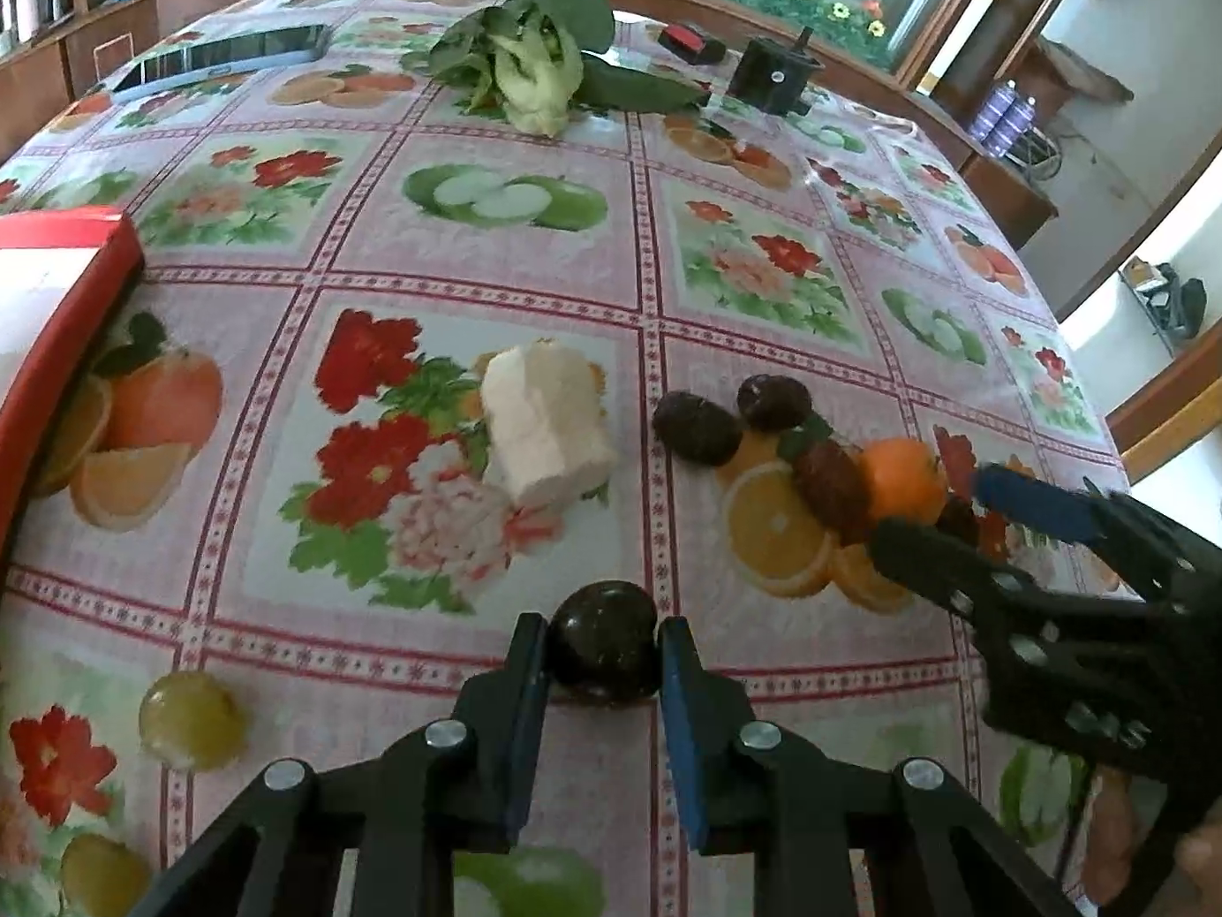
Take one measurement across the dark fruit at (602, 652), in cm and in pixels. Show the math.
Actual size ≈ 2.7 cm
Opposite edges: (602, 580), (602, 702)
Size in the image = 702 − 580 = 122 px
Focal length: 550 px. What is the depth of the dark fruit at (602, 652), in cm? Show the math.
Depth = focal length × actual size ÷ size in the image = 550 × 2.7 ÷ 122 = 12.2 cm
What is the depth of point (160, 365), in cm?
12.7
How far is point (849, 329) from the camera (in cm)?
22.0
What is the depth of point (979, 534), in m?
0.174
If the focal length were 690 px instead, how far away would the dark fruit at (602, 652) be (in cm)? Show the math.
Depth = focal length × actual size ÷ size in the image = 690 × 2.7 ÷ 122 = 15.3 cm
